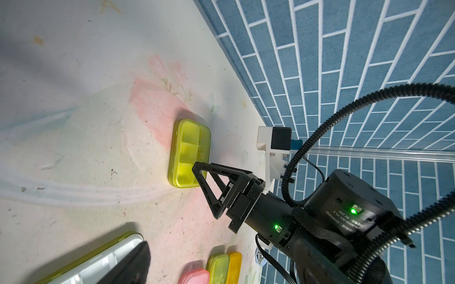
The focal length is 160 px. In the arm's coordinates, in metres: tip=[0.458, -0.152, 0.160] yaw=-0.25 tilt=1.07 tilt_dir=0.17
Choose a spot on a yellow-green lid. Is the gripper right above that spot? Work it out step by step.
Yellow-green lid: pixel (190, 150)
Where the gripper would land: (105, 195)
Offset right in the picture ≈ 0.111 m
Offset up in the picture ≈ 0.037 m
Picture right, in the arm's axes = (cos(yaw), sin(yaw)) = (cos(-0.25), sin(-0.25)) = (0.969, -0.247)
Picture up, in the arm's axes = (-sin(yaw), cos(yaw)) = (0.247, 0.969)
Move = offset right × picture right + offset up × picture up = 0.111 × (0.969, -0.247) + 0.037 × (0.247, 0.969) = (0.117, 0.008) m
Target = tip + move = (0.458, -0.152) + (0.117, 0.008) = (0.575, -0.144) m
Length of the move = √(0.117² + 0.008²) = 0.117 m
Lined up (within 0.02 m)? 0.117 ≥ 0.02, so no
